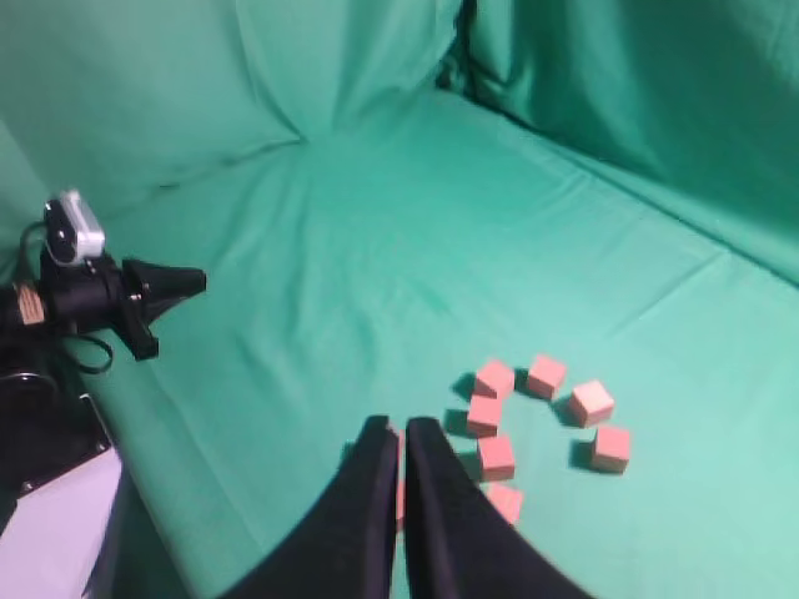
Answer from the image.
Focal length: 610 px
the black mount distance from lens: 53.2 cm.
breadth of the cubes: 3.1 cm.
